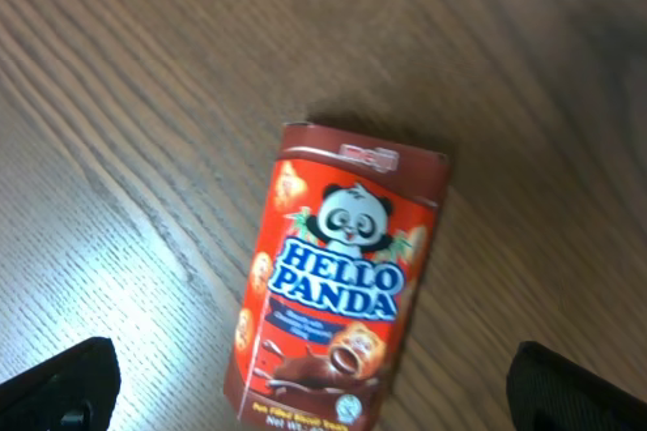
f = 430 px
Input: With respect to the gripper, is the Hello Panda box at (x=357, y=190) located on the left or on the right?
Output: right
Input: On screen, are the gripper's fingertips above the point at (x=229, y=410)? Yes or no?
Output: yes
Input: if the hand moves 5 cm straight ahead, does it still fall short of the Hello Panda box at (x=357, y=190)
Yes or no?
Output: yes
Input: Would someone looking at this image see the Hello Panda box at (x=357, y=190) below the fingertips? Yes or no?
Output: no
